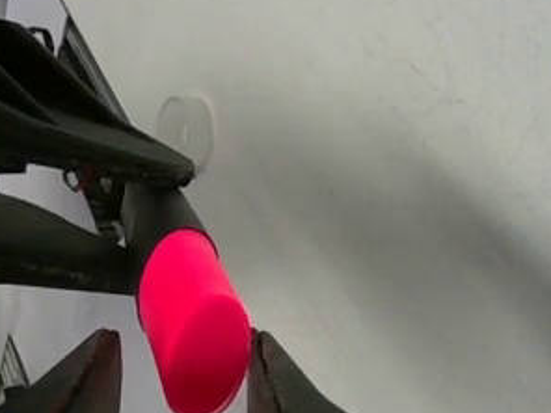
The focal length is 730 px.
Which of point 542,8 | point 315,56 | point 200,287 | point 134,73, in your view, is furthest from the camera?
point 134,73

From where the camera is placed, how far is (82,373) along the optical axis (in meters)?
0.113

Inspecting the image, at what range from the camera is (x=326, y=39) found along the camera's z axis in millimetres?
415

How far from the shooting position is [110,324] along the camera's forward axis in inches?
27.59

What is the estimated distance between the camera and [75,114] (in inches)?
7.99

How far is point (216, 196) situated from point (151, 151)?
33.2cm

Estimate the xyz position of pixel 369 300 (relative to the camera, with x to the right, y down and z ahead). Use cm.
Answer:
(5.0, 5.1, 39.7)

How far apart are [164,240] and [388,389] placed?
0.876ft

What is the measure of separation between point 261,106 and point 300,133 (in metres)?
0.044

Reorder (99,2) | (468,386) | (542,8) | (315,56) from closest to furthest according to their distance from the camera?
(542,8) → (468,386) → (315,56) → (99,2)

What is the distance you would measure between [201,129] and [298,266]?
0.139 meters

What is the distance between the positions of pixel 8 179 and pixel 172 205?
32.56 inches

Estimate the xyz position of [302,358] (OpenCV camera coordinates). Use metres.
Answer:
(0.016, 0.094, 0.448)

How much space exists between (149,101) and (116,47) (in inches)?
3.15

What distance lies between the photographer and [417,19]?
0.361 meters

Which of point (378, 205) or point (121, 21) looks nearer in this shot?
point (378, 205)

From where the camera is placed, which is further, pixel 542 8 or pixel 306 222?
pixel 306 222

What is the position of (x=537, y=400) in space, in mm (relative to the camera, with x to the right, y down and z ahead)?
(111, 83, 314)

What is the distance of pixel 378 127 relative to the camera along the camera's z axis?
0.385 m

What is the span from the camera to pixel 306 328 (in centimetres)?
44.3

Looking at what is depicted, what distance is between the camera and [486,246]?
1.093 feet

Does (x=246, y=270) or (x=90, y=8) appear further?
(x=90, y=8)

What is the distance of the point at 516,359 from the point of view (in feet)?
1.057
